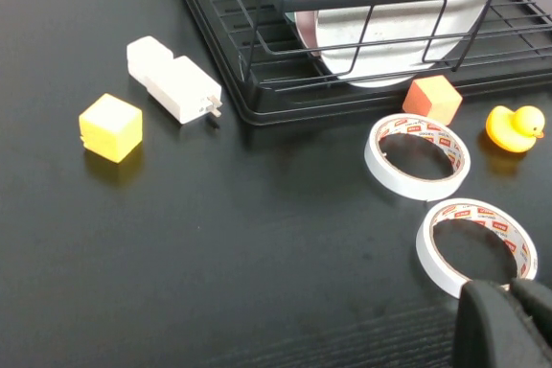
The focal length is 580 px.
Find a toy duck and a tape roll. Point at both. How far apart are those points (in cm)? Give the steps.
Toy duck: pixel (514, 130), depth ≈ 57.2 cm
Tape roll: pixel (405, 185), depth ≈ 51.3 cm
Gap in the image plane ≈ 13.0 cm
Depth gap = 57.2 − 51.3 = 5.9 cm
Distance = √(gap in the image plane² + depth gap²) = √(13.0² + 5.9²) = 14.3 cm
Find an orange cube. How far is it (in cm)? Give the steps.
Location: (432, 99)
Edge pixels: (409, 89), (459, 105)
Span in pixels = √((459 − 409)² + (105 − 89)²) = 52 px
Physical span ≈ 5.0 cm
Depth = focal length × physical span / span in pixels = 580 × 5.0 / 52 = 55.8 cm
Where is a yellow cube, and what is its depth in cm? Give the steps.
Location: (111, 123)
Edge pixels: (82, 113), (140, 142)
Span in pixels = √((140 − 82)² + (142 − 113)²) = 65 px
Physical span ≈ 5.6 cm
Depth = focal length × physical span / span in pixels = 580 × 5.6 / 65 = 50.0 cm
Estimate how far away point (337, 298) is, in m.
0.43
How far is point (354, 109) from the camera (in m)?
0.59
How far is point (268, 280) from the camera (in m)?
0.43
